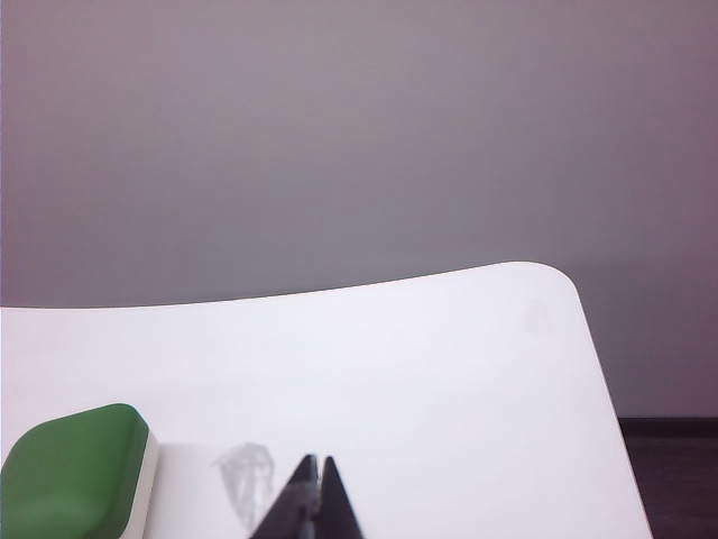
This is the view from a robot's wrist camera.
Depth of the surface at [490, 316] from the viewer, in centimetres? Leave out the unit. 43.3
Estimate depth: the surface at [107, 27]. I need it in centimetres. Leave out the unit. 71.4
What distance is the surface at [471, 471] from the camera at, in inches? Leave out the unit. 12.6
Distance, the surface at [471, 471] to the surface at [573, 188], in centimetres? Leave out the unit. 53.6
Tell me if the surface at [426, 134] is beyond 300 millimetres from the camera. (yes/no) Yes.
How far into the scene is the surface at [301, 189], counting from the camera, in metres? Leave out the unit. 0.819
